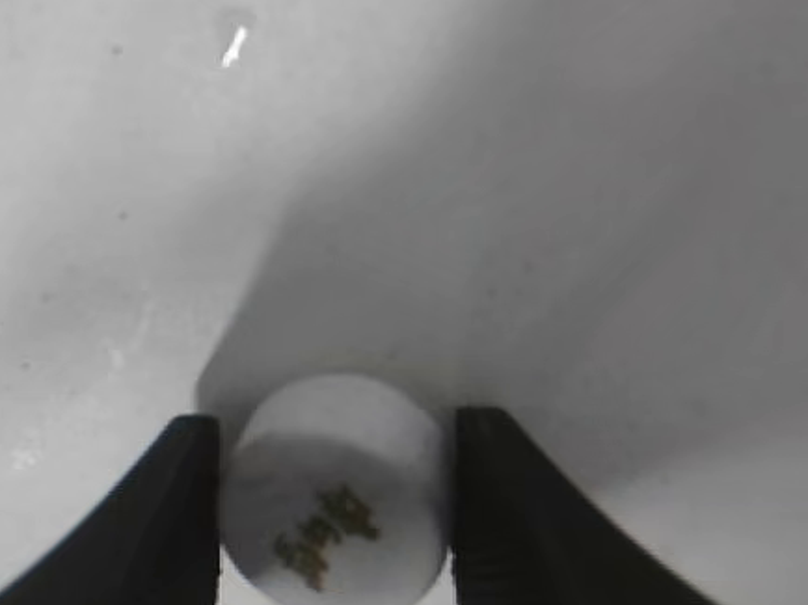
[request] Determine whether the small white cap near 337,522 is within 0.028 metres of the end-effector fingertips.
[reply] yes
